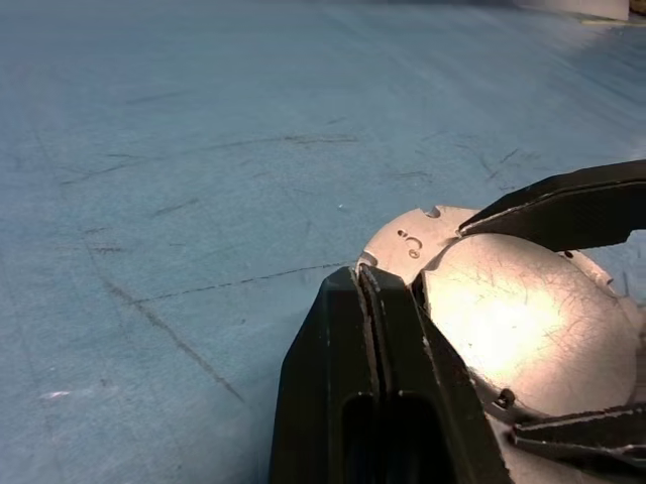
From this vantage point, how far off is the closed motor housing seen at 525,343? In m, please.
0.099 m
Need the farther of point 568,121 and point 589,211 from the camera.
Point 568,121
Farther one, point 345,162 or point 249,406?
Point 345,162
